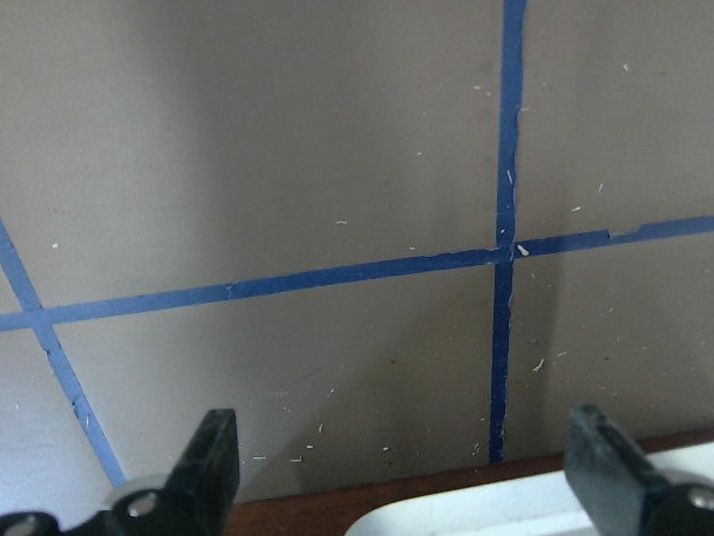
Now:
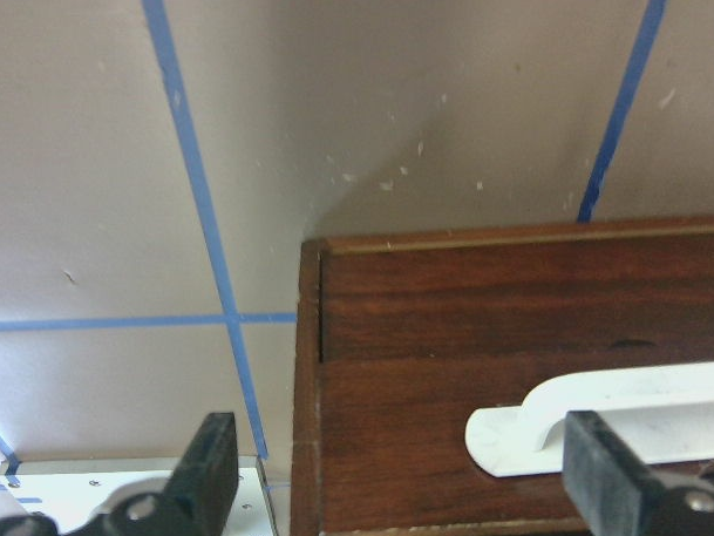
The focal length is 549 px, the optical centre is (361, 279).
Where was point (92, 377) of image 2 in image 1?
out of view
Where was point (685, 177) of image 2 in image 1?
hidden
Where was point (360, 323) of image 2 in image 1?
out of view
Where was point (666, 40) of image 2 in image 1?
[521, 324]
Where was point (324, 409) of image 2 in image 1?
out of view
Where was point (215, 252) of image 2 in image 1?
hidden
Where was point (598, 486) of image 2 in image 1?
on the gripper
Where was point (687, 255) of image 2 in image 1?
hidden
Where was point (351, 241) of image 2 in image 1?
[274, 511]
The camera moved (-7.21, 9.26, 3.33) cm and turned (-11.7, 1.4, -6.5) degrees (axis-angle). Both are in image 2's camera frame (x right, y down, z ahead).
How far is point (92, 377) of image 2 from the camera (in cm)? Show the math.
Same point in image 1: out of view, so can't triangulate
Depth: about 44.1 cm
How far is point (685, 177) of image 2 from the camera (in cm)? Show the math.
Same point in image 1: hidden, so can't triangulate
Depth: about 33.4 cm
